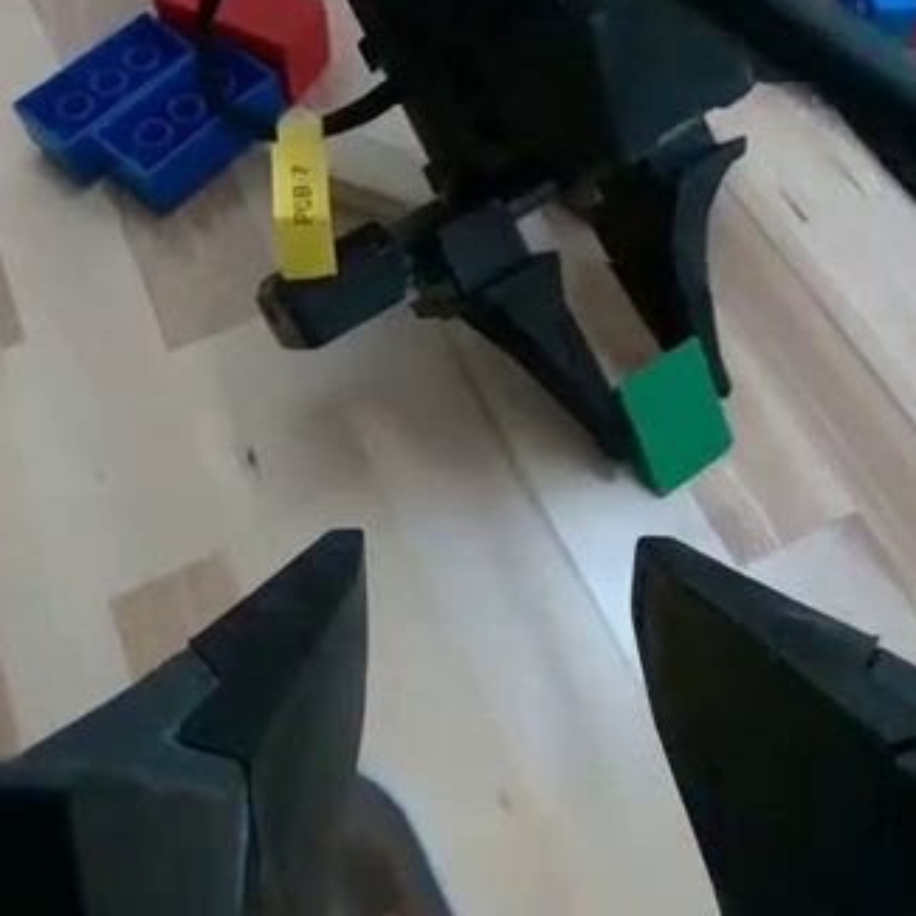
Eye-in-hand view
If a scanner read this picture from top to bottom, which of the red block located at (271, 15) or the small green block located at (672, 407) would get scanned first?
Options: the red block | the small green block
the red block
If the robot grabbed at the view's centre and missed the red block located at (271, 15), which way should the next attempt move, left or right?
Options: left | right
left
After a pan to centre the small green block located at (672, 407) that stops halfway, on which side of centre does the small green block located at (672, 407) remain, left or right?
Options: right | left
right
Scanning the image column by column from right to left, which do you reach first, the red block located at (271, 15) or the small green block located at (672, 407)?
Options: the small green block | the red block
the small green block
